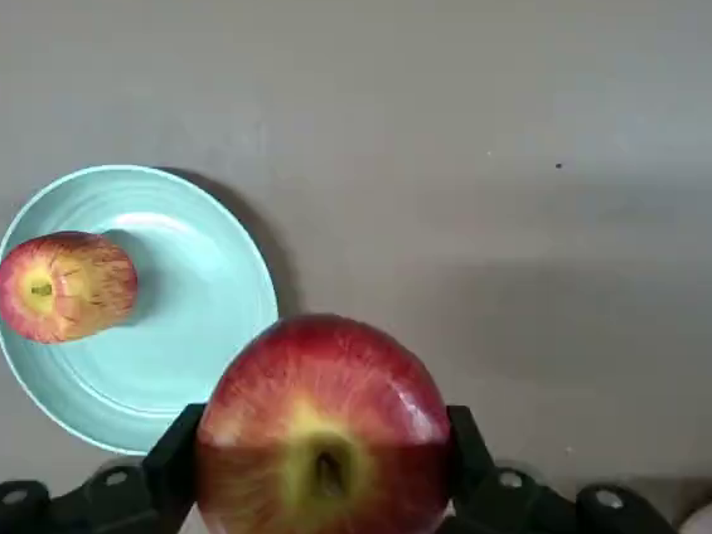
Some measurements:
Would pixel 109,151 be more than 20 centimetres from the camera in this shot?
Yep.

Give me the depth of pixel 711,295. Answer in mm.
I'd say 307 millimetres.

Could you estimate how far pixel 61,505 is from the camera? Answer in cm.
Close to 10.2 centimetres.

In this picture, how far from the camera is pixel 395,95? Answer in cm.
Roughly 30.7 centimetres.

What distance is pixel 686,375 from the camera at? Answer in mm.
317 millimetres.

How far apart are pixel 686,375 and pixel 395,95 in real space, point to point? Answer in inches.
That's roughly 10.3 inches.

